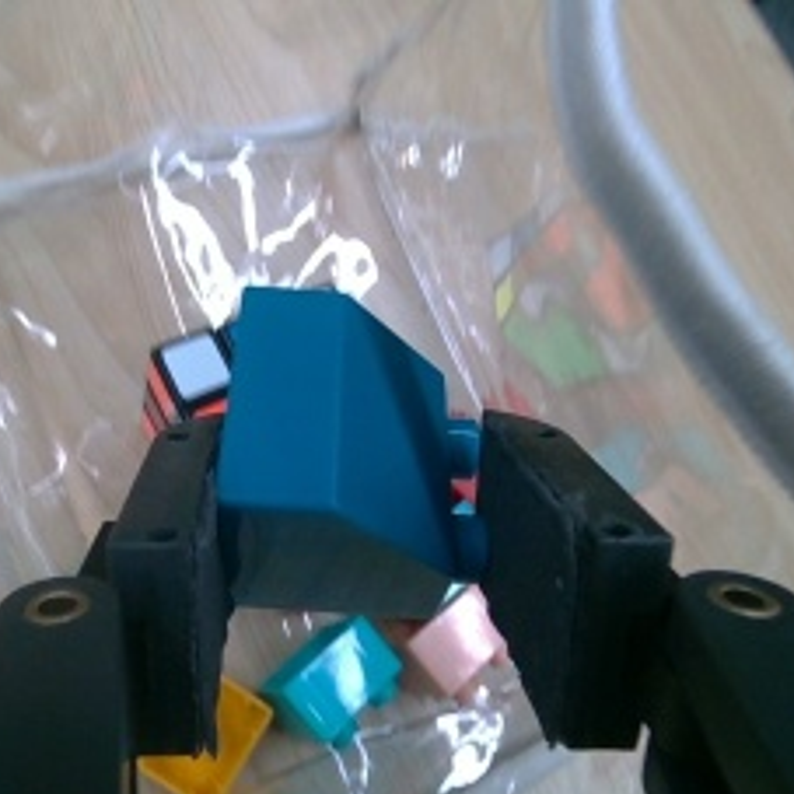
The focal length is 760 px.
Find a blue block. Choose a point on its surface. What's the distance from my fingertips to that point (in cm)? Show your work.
Where the fingertips would meet: pixel (353, 464), depth ≈ 11.2 cm
Blue block: pixel (334, 680), depth ≈ 20.6 cm
Forward = object depth - fingertip depth = 20.6 - 11.2 = 9.4 cm
Right of the fingertips ≈ 0.2 cm
Down from the fingertips ≈ 6.4 cm
Straight-line distance = √(forward² + right² + down²) = √(9.4² + 0.2² + 6.4²) = 11.4 cm
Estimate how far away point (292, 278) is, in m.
0.276
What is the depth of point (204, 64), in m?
0.294
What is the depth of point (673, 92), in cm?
34.4
